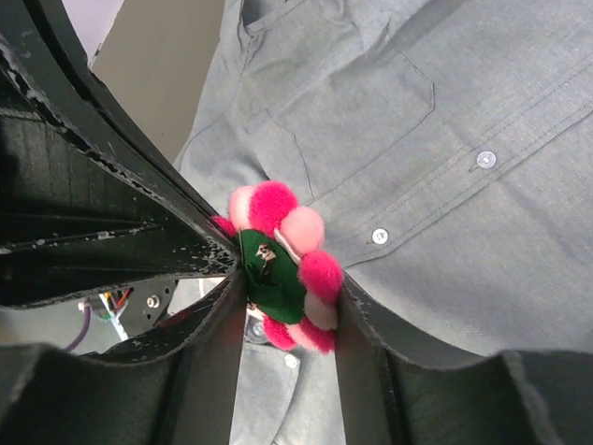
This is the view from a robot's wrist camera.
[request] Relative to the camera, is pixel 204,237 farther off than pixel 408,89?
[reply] Nope
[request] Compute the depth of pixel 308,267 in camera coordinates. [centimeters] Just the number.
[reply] 12.0
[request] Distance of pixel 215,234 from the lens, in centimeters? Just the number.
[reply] 13.2
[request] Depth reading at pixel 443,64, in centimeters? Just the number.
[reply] 26.2
